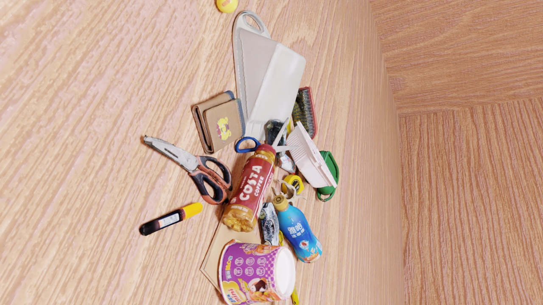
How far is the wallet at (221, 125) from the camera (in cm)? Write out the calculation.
Opposite edges: (197, 131), (242, 112)
True size parallel to the image plane ≈ 8.5 cm
Apparent size = √((242 − 197)² + (131 − 112)²) = 49 px
Focal length ≈ 390 px
Depth = focal length × true size / apparent size = 390 × 8.5 / 49 = 67.7 cm
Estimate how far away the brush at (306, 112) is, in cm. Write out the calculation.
Opposite edges: (303, 87), (311, 138)
True size parallel to the image plane ≈ 14.1 cm
Apparent size = √((311 − 303)² + (138 − 87)²) = 52 px
Depth = focal length × true size / apparent size = 390 × 14.1 / 52 = 105.8 cm
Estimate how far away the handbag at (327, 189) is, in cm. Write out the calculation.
Opposite edges: (329, 151), (324, 201)
True size parallel to the image plane ≈ 14.6 cm
Apparent size = √((329 − 324)² + (201 − 151)²) = 50 px
Depth = focal length × true size / apparent size = 390 × 14.6 / 50 = 113.9 cm
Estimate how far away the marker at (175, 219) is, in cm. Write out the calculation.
Opposite edges: (139, 232), (202, 205)
True size parallel to the image plane ≈ 9.7 cm
Apparent size = √((202 − 139)² + (232 − 205)²) = 69 px
Depth = focal length × true size / apparent size = 390 × 9.7 / 69 = 54.8 cm
